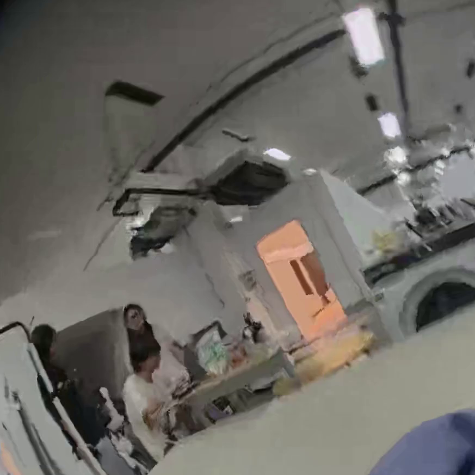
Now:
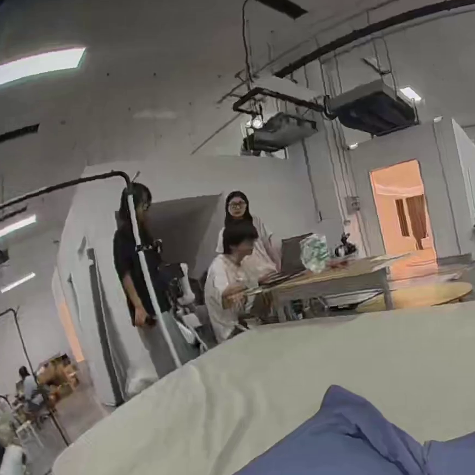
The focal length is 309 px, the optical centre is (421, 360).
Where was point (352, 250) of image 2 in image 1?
[258, 327]
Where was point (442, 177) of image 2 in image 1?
[325, 228]
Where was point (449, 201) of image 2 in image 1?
[339, 250]
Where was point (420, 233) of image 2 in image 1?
[322, 288]
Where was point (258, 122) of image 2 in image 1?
[139, 221]
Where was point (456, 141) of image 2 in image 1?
[329, 189]
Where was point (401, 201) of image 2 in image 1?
[295, 261]
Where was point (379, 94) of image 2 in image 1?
[245, 165]
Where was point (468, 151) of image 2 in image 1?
[344, 195]
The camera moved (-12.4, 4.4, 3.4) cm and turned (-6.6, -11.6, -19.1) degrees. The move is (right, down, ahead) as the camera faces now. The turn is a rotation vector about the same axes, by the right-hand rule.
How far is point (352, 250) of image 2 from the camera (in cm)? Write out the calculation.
In image 1: (258, 327)
Lens distortion: too large to triangulate
Depth by eye ≈ 383.1 cm
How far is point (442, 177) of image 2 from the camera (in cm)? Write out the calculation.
In image 1: (325, 228)
Lens distortion: too large to triangulate
Depth by eye ≈ 537.8 cm
